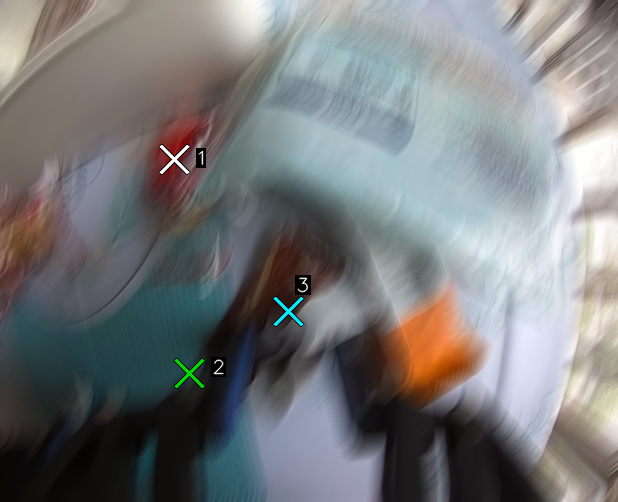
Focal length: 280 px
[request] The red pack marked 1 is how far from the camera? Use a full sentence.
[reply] The red pack marked 1 sits 96 mm from the camera.
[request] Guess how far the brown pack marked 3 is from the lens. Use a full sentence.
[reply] The estimated depth of the brown pack marked 3 from the camera is 112 mm.
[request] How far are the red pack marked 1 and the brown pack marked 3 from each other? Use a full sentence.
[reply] The real-world distance between the red pack marked 1 and the brown pack marked 3 is approximately 76 mm.
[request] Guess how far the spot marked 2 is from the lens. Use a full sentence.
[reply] The camera's distance to the spot marked 2 comes out to 122 mm.
